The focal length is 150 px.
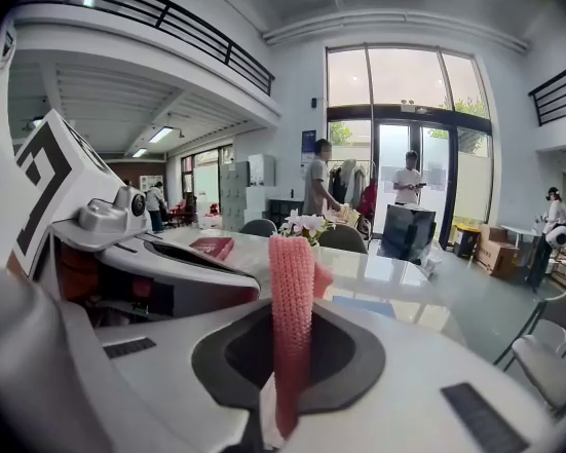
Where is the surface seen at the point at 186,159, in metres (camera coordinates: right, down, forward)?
(-3.707, -2.491, 5.136)

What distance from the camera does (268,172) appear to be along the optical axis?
3274 mm

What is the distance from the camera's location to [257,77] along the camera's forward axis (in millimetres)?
2567

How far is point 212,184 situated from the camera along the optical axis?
465.8 cm

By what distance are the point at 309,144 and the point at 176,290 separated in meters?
3.358

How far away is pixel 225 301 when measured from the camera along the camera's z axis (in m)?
0.097

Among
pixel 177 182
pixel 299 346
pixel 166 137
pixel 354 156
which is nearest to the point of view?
pixel 299 346

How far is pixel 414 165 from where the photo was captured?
1943mm

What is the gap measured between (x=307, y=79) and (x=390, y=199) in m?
3.160

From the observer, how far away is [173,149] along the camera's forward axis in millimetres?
5064

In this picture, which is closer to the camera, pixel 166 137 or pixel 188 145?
pixel 166 137

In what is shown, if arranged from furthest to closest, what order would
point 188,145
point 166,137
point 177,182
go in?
1. point 177,182
2. point 188,145
3. point 166,137

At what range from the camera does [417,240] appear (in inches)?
61.57

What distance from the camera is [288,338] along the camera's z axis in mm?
73

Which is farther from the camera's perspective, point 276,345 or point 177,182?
point 177,182

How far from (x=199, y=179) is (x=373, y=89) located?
18.297 feet

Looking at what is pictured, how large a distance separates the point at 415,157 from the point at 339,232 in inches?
94.39

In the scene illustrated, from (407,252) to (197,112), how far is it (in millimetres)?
4583

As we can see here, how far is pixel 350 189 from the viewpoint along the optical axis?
8.016 feet

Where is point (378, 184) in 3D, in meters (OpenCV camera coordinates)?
(1.872, -0.824, 2.659)

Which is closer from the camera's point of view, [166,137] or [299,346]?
[299,346]

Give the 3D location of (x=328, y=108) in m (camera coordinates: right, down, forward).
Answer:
(0.940, -2.548, 2.739)

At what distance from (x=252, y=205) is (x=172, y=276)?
334.5 centimetres
